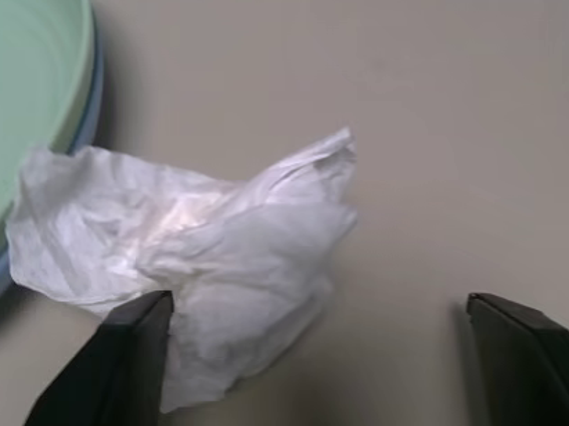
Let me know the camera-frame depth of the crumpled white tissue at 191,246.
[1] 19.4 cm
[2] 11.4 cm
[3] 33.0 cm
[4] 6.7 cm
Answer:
2
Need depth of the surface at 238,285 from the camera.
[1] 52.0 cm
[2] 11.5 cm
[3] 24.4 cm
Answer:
2
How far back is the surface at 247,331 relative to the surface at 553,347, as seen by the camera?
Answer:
2.4 cm
